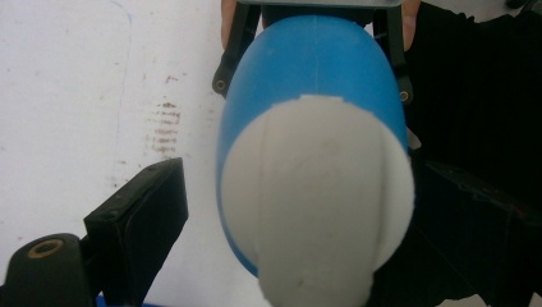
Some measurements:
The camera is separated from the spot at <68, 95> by 352mm.
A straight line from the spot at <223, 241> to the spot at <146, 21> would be 295mm long.
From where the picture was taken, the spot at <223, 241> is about 355mm away.
